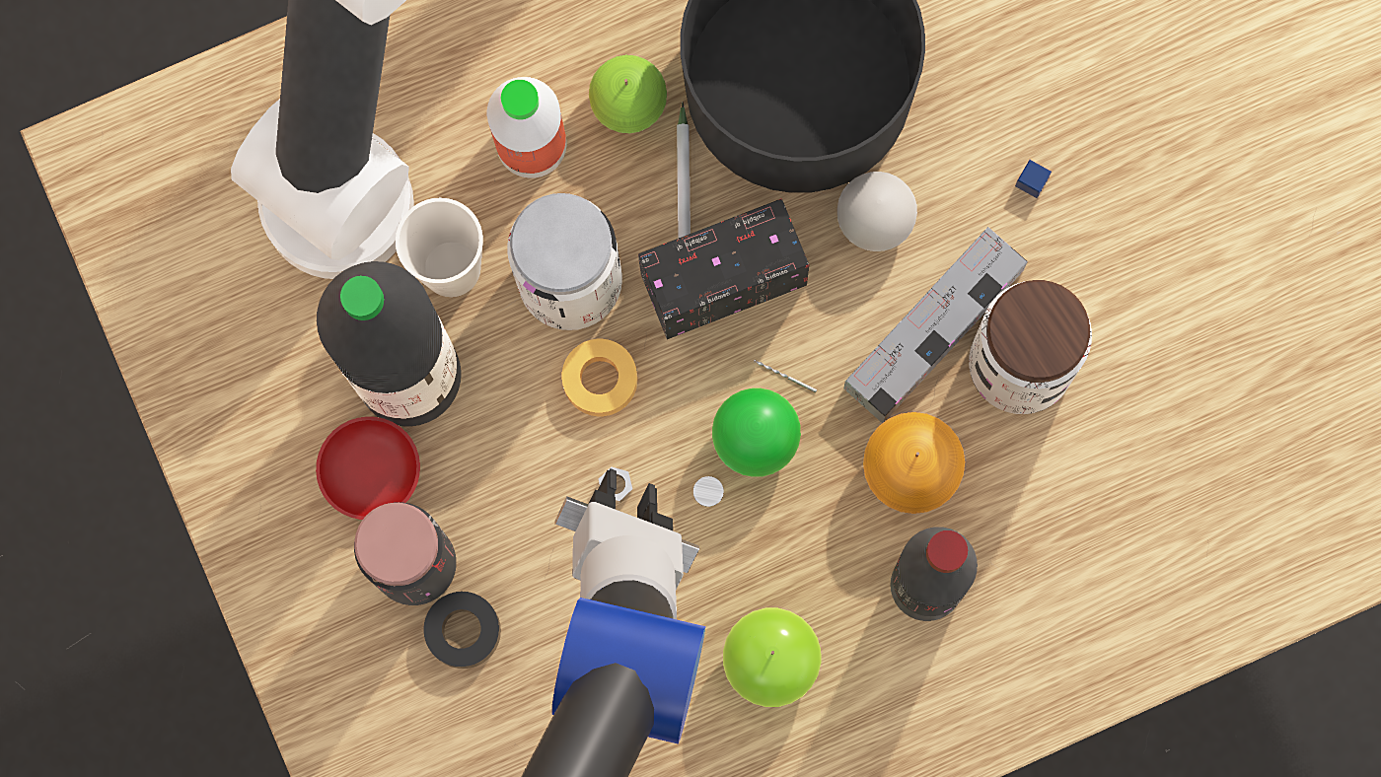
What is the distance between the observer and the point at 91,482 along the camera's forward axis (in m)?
3.210

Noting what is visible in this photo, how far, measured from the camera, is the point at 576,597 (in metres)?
2.327

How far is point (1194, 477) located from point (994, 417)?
0.564 feet

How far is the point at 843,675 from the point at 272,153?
62.7 centimetres

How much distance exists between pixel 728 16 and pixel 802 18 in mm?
63

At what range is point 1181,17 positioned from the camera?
2.410m

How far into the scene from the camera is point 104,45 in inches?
130.07

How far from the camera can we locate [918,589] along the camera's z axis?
2.175 metres

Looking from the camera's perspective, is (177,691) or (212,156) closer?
(212,156)

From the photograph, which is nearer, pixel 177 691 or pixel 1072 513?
pixel 1072 513

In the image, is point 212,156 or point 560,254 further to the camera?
point 212,156

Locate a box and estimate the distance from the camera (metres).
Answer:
(724, 268), 2.295 metres

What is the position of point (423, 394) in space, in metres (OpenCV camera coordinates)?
(-0.213, 0.005, 2.251)

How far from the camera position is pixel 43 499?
126.27 inches

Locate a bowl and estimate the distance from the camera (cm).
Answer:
(367, 465), 234.6 cm

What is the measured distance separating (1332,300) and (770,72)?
510 millimetres

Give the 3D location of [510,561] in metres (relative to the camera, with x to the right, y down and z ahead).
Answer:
(-0.149, 0.143, 2.333)

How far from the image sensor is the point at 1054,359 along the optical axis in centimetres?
221.2

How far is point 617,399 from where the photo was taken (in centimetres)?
233.7
